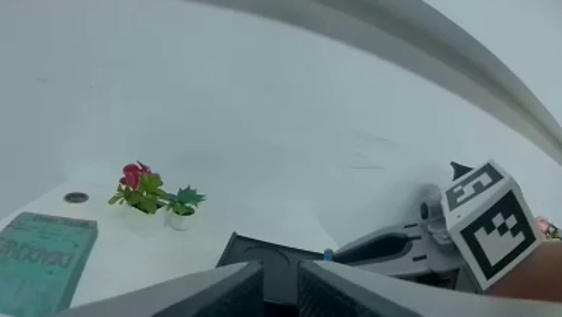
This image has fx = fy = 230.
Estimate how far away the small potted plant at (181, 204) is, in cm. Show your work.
True size ≈ 10.0 cm
Edges: (170, 225), (191, 188)
Size in pixels = √((191 − 170)² + (225 − 188)²) = 43 px
Distance = focal length × true size / size in pixels = 230 × 10.0 / 43 = 53.5 cm
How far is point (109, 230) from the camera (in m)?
0.41
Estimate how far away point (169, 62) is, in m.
0.55
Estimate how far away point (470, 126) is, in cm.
81.1
